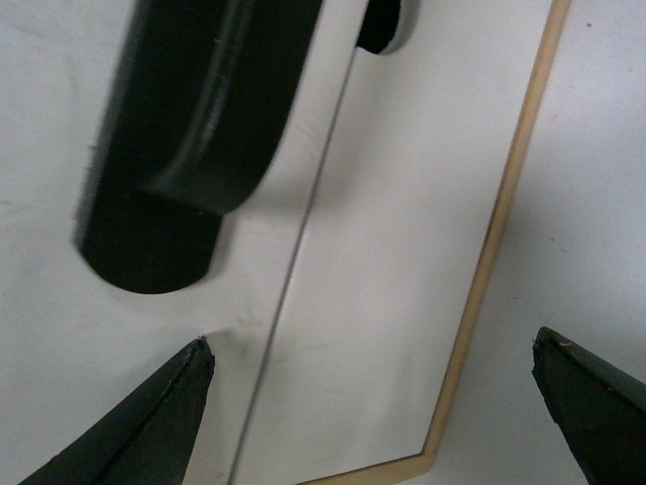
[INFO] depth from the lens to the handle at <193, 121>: 6.6 cm
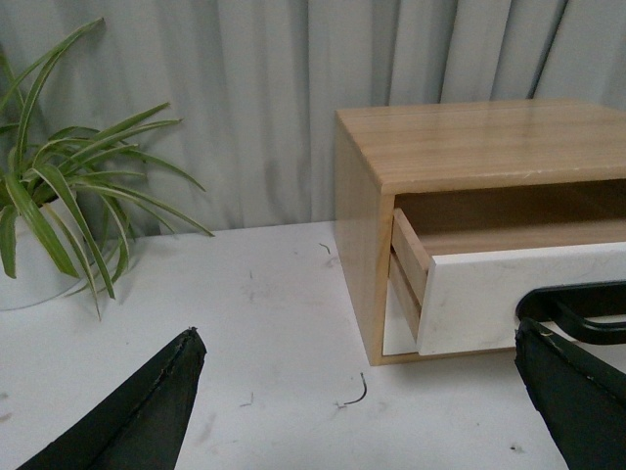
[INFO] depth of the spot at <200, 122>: 57.2 cm
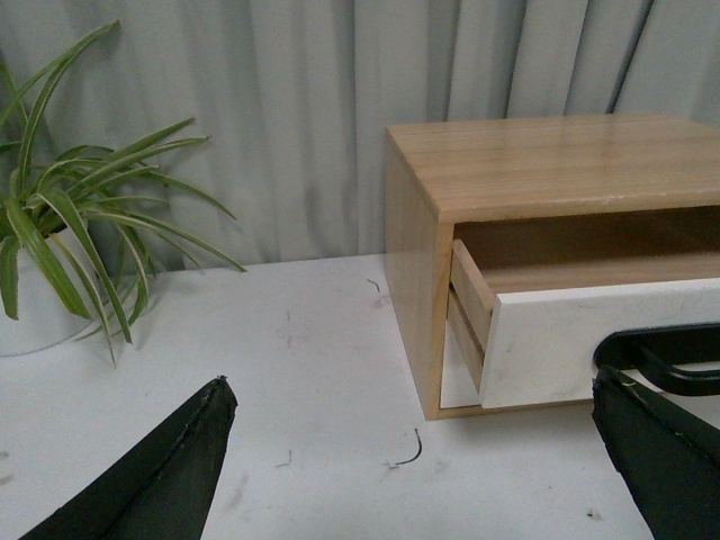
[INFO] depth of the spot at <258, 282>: 62.7 cm
